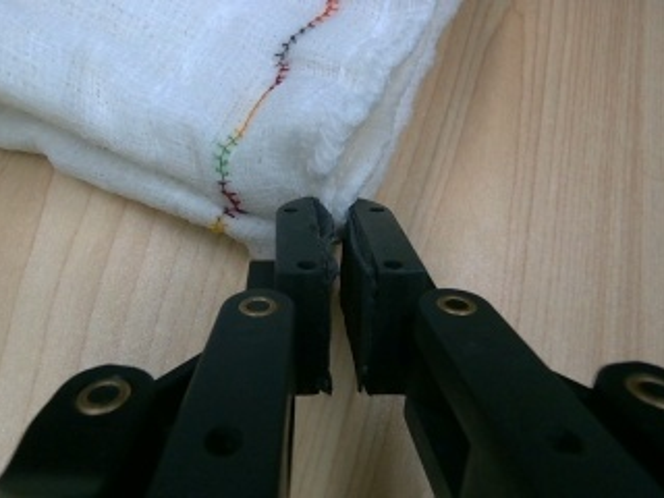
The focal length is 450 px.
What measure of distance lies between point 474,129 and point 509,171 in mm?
16

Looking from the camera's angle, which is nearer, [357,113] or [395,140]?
[357,113]

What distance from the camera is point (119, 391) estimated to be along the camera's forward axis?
0.197ft

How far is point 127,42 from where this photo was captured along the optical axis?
0.107 metres

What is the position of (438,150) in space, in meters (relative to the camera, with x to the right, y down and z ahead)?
(0.030, -0.028, 0.130)

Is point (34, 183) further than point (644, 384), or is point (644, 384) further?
point (34, 183)

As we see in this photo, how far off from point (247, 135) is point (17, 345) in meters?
0.080

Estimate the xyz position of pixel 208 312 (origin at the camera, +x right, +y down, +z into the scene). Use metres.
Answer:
(-0.032, 0.016, 0.113)

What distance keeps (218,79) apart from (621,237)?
0.360 ft

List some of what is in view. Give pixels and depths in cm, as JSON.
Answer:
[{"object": "cloth", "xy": [148, 102], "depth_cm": 10.4}]

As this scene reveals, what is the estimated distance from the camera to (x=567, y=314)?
4.49 inches

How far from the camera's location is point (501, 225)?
0.122 meters

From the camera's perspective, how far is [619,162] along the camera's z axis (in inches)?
5.09

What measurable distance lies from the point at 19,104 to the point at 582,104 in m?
0.153

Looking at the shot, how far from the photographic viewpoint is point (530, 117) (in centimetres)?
13.4

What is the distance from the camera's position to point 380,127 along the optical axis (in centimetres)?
10.8

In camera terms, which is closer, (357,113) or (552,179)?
(357,113)

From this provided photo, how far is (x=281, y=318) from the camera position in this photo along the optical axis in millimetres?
71
